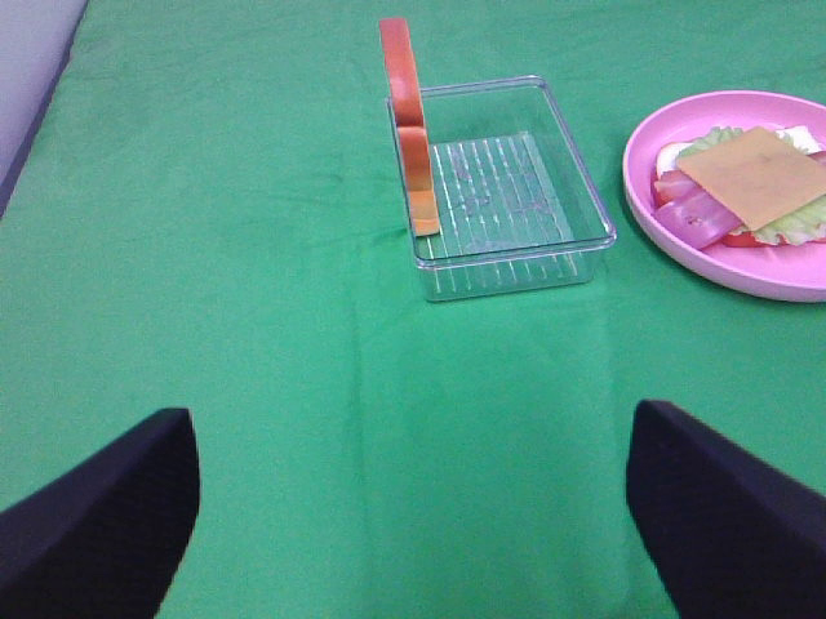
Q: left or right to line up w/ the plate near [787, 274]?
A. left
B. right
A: B.
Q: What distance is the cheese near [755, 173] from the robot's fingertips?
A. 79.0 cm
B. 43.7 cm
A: B.
